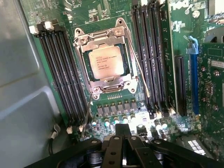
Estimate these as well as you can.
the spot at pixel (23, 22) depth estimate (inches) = 6.8
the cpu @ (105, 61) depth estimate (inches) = 7.2
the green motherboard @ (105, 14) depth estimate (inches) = 6.8
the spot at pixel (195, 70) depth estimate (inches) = 7.1
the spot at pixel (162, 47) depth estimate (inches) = 7.0
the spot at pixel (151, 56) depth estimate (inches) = 7.2
